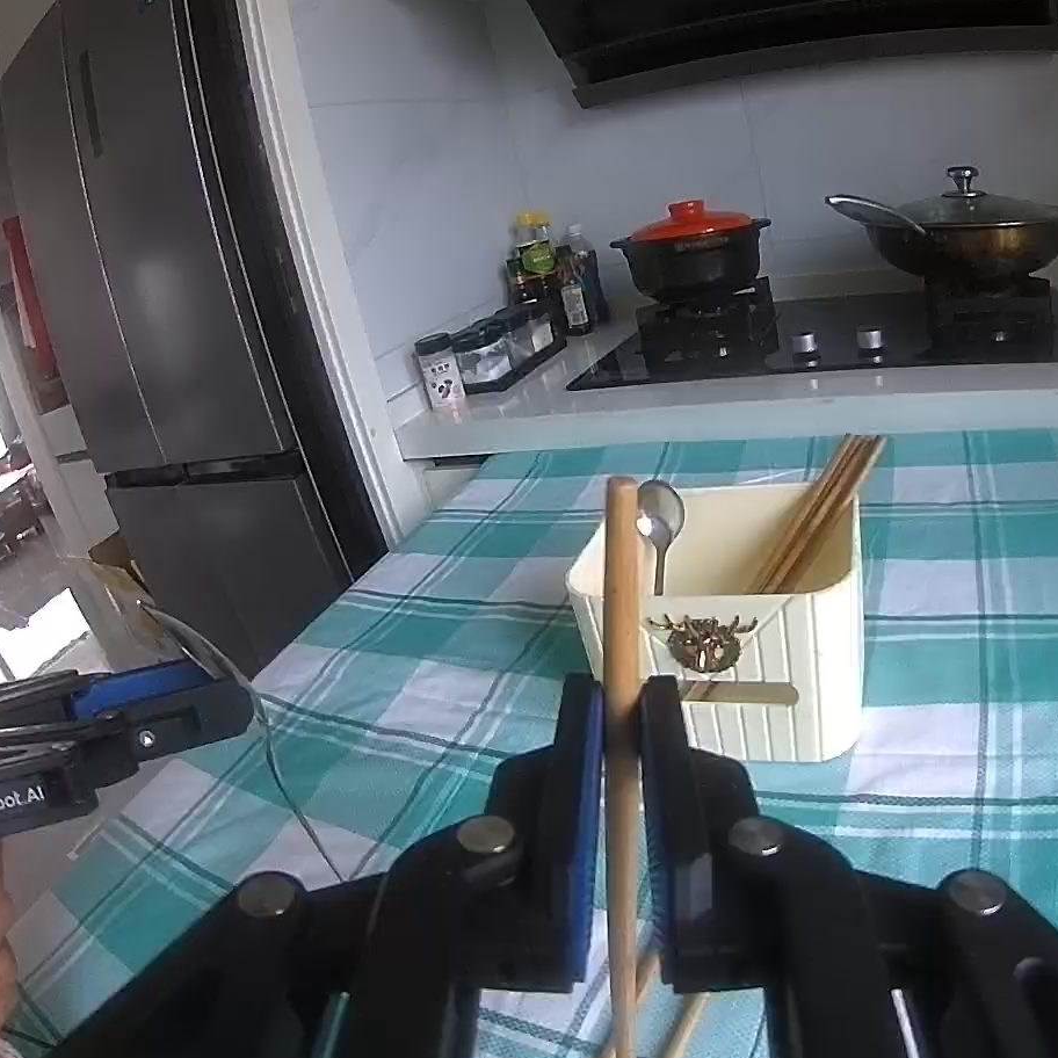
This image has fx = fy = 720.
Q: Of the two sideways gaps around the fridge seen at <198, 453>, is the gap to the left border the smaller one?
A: yes
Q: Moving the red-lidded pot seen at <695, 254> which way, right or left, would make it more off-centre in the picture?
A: right
